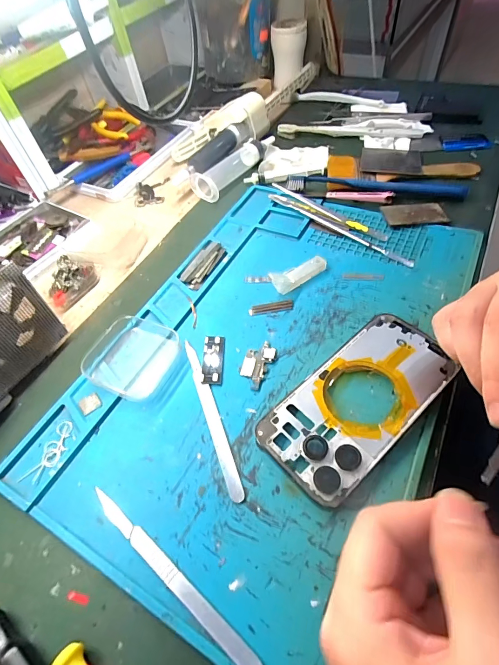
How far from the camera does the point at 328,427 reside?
237 millimetres

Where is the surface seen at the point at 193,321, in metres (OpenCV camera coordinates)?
(-0.048, -0.009, 0.310)

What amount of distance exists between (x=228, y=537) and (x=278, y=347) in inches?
5.39

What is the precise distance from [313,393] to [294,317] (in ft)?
0.252

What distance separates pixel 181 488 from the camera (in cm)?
22.8

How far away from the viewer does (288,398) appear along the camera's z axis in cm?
25.2

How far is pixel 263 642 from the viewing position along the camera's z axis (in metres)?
0.179

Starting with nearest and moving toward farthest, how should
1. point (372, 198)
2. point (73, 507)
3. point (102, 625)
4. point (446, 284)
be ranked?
point (102, 625) → point (73, 507) → point (446, 284) → point (372, 198)

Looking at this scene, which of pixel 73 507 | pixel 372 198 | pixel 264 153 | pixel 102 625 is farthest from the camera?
pixel 264 153

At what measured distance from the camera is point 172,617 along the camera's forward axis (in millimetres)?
189

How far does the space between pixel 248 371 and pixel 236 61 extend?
531 millimetres

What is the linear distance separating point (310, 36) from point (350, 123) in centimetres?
22.7

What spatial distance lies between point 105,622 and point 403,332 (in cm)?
26.1

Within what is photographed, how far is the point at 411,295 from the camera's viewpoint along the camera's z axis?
30.4 cm

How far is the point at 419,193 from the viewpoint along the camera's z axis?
0.376 metres

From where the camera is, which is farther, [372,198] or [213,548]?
[372,198]

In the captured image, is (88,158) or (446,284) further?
(88,158)

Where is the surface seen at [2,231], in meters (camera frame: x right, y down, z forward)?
(-0.279, -0.114, 0.404)

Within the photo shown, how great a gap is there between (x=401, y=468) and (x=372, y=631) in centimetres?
11.2

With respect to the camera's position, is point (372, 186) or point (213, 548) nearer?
point (213, 548)

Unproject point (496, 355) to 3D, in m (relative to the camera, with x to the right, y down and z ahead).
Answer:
(0.120, 0.011, 0.175)

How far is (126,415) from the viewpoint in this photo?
26.2 cm

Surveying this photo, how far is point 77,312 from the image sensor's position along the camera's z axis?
0.339m
